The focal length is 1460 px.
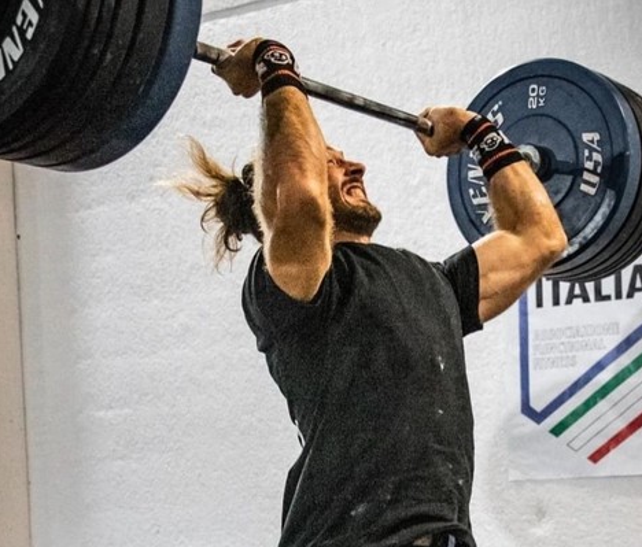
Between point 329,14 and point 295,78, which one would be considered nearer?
point 295,78

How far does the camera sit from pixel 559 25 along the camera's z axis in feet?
12.6

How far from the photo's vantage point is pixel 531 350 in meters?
3.83

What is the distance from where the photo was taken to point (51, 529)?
186 inches

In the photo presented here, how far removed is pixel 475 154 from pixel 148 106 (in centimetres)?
87

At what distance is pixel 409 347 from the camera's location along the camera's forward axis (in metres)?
2.35

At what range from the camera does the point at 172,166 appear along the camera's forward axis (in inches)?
180

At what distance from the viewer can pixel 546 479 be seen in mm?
3777

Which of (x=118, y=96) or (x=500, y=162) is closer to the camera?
(x=118, y=96)

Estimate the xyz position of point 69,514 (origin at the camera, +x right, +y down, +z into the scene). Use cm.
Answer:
(-80, 77, 468)

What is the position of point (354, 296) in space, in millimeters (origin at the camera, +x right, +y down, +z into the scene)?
(54, 38, 2357)

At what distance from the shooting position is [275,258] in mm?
2289

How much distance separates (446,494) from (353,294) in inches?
13.9

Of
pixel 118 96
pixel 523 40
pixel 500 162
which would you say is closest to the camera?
pixel 118 96

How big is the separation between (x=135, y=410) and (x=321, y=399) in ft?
7.56

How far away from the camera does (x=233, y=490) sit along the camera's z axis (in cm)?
434

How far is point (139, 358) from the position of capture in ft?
15.0

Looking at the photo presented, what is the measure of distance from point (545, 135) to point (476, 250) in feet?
1.88

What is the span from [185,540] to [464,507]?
2174 mm

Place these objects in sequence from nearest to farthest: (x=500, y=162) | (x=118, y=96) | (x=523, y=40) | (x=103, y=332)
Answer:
(x=118, y=96) → (x=500, y=162) → (x=523, y=40) → (x=103, y=332)

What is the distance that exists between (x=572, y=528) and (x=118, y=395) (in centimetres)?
157

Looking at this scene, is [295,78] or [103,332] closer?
[295,78]

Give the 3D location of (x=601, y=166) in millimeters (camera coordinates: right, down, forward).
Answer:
(594, -226, 3080)
